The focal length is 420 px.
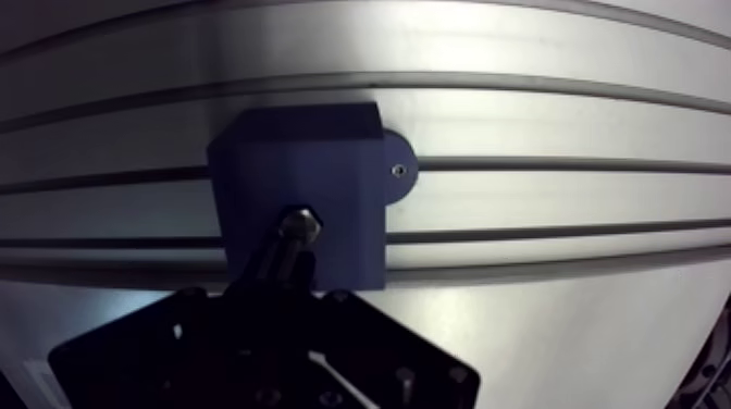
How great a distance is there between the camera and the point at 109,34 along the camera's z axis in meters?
0.199

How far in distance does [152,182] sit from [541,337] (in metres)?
0.303

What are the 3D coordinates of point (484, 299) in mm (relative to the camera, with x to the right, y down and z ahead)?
(85, 58, 276)

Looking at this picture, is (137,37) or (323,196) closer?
(323,196)

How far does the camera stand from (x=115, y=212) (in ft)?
0.829

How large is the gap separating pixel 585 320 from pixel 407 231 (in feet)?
0.552

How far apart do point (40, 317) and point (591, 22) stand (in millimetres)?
481

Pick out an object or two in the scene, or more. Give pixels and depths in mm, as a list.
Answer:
- small screw (399,170): 232 mm

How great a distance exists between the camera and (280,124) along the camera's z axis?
7.38 inches

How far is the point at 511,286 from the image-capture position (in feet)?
0.889

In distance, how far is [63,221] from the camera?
255 mm

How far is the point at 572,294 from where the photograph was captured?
0.904 feet

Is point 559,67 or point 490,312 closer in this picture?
point 559,67

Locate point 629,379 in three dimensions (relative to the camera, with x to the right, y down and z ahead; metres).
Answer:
(0.268, 0.163, 0.330)

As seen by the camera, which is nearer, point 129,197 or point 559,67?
point 559,67

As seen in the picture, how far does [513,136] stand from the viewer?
0.232 meters

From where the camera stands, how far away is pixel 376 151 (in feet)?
0.543

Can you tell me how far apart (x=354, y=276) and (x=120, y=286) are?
0.638 feet
